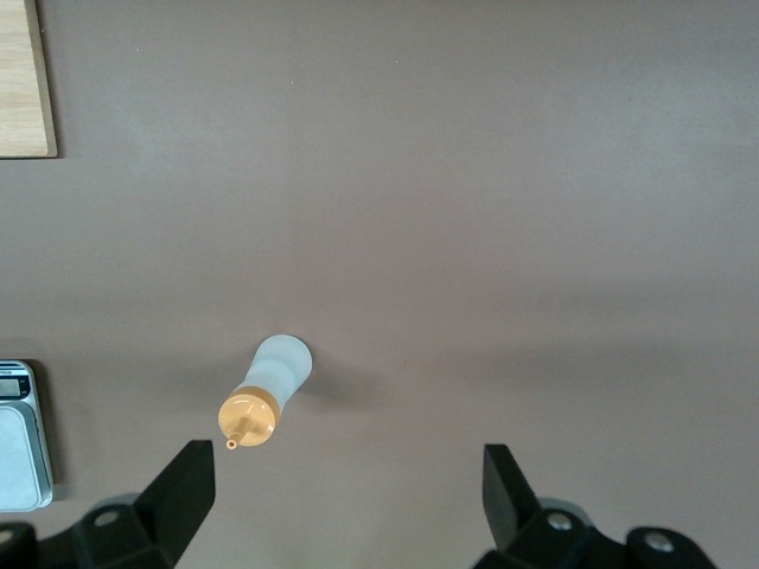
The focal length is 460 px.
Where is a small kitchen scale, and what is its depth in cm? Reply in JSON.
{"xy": [25, 461], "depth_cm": 57.2}
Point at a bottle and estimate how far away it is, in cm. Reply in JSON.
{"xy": [280, 368], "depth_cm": 49.3}
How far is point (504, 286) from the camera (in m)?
0.55
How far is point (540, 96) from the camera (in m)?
0.51
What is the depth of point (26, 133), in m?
0.52
